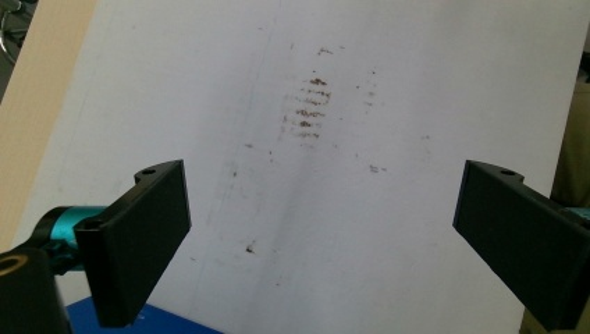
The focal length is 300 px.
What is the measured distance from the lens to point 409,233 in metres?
0.282

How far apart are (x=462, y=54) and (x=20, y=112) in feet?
1.534

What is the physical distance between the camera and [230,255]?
293 mm

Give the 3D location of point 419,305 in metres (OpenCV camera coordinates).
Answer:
(0.116, 0.128, 0.275)

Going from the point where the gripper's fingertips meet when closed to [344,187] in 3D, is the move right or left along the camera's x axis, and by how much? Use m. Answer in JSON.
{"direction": "right", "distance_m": 0.038}

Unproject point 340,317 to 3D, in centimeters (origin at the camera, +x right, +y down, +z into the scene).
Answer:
(4.3, 14.1, 27.9)

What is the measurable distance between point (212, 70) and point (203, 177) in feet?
0.367

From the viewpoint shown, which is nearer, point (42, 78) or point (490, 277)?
point (490, 277)

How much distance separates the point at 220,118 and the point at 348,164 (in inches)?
5.39

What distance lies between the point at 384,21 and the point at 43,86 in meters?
0.371

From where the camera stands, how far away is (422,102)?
0.959 ft

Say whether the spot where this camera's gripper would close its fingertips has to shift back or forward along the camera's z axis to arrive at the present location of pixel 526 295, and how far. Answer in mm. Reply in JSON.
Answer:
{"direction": "back", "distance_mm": 39}

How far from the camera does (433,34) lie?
29.8cm

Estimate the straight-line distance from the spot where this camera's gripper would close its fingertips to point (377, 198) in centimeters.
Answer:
19.0

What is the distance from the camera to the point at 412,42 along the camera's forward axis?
29.9cm

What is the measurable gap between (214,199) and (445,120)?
238mm

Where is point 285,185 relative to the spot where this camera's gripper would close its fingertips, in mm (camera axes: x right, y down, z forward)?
(-18, 12, 183)

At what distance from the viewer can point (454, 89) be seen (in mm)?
291

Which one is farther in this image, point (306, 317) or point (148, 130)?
point (148, 130)

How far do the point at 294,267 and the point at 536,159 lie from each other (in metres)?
0.249

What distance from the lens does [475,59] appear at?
0.292 m

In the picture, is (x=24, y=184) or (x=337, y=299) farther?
(x=24, y=184)

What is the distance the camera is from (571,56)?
0.284 meters

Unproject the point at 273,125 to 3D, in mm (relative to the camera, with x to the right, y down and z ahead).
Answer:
(-20, -40, 302)

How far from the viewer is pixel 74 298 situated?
300mm
